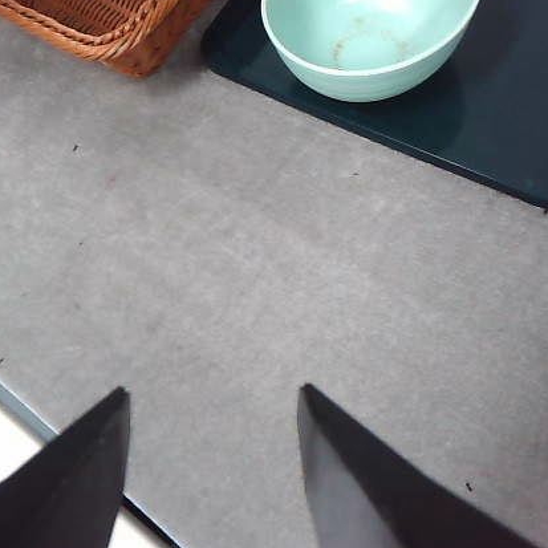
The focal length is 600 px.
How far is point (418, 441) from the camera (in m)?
0.296
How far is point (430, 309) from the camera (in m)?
0.319
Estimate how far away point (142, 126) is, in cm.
42.0
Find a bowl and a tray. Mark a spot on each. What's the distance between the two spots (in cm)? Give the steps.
Bowl: pixel (372, 19), depth ≈ 39.0 cm
Tray: pixel (531, 92), depth ≈ 34.8 cm
Gap across the image ≈ 10.0 cm
Depth gap = 39.0 − 34.8 = 4.2 cm
Distance = √(gap across the image² + depth gap²) = √(10.0² + 4.2²) = 10.8 cm
